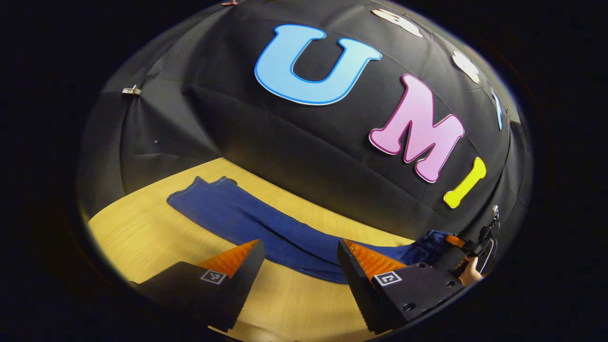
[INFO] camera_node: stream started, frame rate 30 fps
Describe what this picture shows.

A fisheye view from a gripper shows a dark blue garment on a light wooden table, in front of a black cloth backdrop with colorful letters on it.

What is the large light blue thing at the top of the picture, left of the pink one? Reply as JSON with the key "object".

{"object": "letter U"}

Is the gap between the camera and the jeans @ (x=266, y=228) smaller than 60 cm? Write 1 for yes and 0 for no.

1

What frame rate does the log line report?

30 fps

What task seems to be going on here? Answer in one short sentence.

Grippers seem to be handling or folding a piece of clothing on a table.

